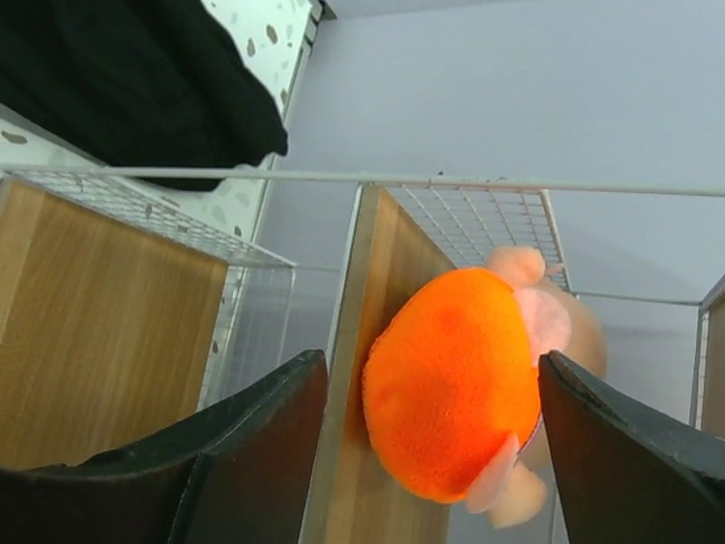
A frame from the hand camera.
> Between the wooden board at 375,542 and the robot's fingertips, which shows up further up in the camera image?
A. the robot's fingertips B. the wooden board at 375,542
A. the robot's fingertips
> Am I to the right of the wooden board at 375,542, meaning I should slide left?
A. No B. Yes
B. Yes
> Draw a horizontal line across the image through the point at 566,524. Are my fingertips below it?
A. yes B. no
B. no
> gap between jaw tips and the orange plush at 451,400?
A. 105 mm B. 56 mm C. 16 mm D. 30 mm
B. 56 mm
